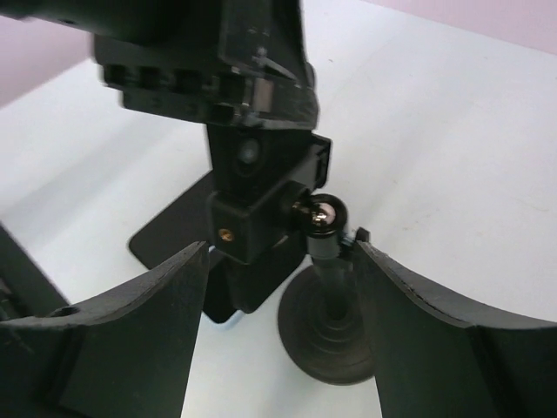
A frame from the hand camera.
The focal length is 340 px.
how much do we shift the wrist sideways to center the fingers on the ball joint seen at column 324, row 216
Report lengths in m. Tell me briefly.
0.022 meters to the right, approximately.
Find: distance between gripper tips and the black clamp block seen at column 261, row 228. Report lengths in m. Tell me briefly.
Around 0.018 meters, I'd say.
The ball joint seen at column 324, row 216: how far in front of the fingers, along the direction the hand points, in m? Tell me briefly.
Around 0.022 meters to go.
